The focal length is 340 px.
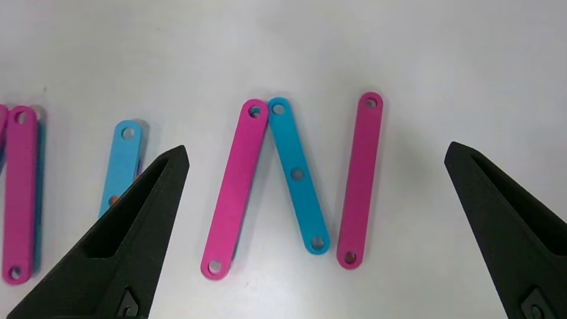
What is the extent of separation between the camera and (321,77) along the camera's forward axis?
0.26 m

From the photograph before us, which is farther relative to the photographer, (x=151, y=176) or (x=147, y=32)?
(x=147, y=32)

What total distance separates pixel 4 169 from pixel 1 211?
32 millimetres

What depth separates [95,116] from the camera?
26.1cm

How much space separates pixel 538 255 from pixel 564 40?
0.851 ft

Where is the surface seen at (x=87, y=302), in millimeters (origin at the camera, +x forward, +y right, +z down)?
(67, -39, 29)

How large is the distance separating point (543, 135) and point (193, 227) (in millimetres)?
265

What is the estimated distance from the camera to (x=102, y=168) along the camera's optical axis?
0.836 ft

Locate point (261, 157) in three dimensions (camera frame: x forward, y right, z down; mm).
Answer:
(250, -16, -1)

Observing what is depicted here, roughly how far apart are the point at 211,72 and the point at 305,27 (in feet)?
0.26

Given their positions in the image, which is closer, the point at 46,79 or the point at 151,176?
the point at 151,176

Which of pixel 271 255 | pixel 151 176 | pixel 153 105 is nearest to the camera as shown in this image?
pixel 151 176

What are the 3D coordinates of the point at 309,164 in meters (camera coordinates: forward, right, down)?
(0.247, 0.019, 0.004)

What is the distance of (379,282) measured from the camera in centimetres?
23.2

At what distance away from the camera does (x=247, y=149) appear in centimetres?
23.9

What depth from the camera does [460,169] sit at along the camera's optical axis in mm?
113

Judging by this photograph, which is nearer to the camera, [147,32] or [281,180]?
[281,180]

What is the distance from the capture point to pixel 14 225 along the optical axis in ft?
0.79

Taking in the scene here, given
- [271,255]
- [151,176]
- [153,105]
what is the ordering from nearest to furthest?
[151,176], [271,255], [153,105]

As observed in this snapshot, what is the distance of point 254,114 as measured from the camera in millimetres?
252

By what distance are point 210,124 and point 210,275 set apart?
0.11 metres

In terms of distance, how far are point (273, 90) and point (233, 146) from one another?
54 mm

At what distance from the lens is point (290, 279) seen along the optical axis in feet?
0.77
